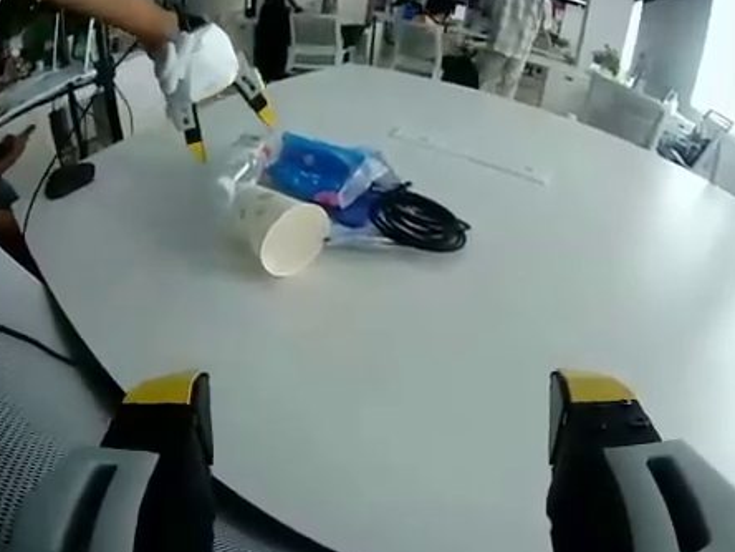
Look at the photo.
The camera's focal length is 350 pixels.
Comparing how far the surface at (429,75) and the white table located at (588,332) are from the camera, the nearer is the white table located at (588,332).
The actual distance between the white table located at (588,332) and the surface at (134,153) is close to 71cm.
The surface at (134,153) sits 50cm from the camera.
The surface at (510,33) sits 192cm from the camera.
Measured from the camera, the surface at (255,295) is 31cm away.
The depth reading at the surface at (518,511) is 18cm.
